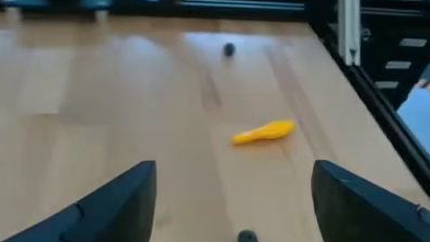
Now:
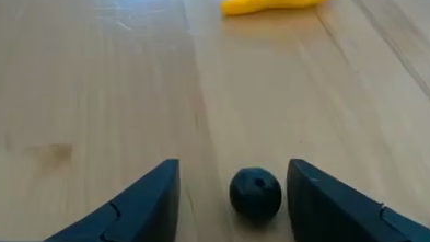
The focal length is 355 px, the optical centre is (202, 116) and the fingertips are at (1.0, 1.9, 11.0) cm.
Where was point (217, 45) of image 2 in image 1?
[230, 162]
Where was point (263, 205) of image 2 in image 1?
out of view
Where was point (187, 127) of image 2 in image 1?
[217, 207]
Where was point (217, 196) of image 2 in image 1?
out of view
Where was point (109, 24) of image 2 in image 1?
[177, 144]
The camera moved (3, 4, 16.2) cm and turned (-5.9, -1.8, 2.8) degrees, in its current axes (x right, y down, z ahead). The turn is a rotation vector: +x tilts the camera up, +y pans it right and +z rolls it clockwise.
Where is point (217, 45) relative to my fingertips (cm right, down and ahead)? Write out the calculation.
In image 1: (230, 162)
Lens distortion: small
Without the rotation = (230, 162) rotated by (5.9, 1.8, -2.8) degrees = (242, 124)
Parallax in y = 124 - 45 = 79 px
Pixels from centre = 124 - 116 = 8 px
Depth = (focal length * move down - pixels from centre * move ahead) / parallax = (355 * 4 - 8 * 16.2) / 79 = (1420 - 129.6) / 79 = 1290.4 / 79 = 16.3 cm
Right of the camera = (x - centre x) * depth / focal length = (217 - 202) * 16.3 / 355 = 0.7 cm
Down from the camera = (y - centre y) * depth / focal length = (45 - 116) * 16.3 / 355 = -3.3 cm
From the fingertips = (right, down, depth) - fingertips = (0.7, -3.3, 16.3) - (1.0, 1.9, 11.0) = (-0.3, -5.2, 5.3) cm
Between the fingers? no
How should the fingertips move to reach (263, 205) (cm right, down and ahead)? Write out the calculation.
In image 1: out of view, so can't triangulate
Estimated depth ≈ 10.0 cm
Right of the camera = (x - centre x) * depth / focal length = (263 - 202) * 10.0 / 355 = 1.7 cm
Down from the camera = (y - centre y) * depth / focal length = (205 - 116) * 10.0 / 355 = 2.5 cm
From the fingertips = (right, down, depth) - fingertips = (1.7, 2.5, 10.0) - (1.0, 1.9, 11.0) = (0.7, 0.6, -1.0) cm
Between the fingers? yes
